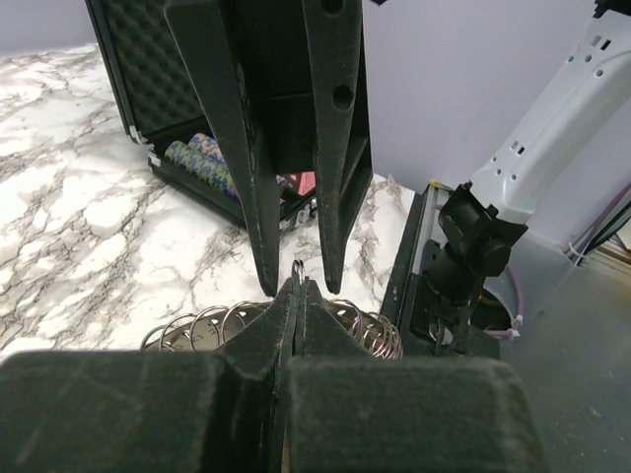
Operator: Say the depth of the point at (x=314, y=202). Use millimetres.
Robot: 524 millimetres.
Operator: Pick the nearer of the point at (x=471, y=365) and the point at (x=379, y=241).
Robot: The point at (x=471, y=365).
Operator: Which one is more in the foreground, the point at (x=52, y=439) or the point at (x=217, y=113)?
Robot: The point at (x=52, y=439).
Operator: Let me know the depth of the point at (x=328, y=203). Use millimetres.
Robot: 158 millimetres.
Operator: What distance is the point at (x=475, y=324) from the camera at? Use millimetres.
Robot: 497 millimetres.
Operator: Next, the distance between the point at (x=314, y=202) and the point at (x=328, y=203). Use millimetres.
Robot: 367 millimetres.
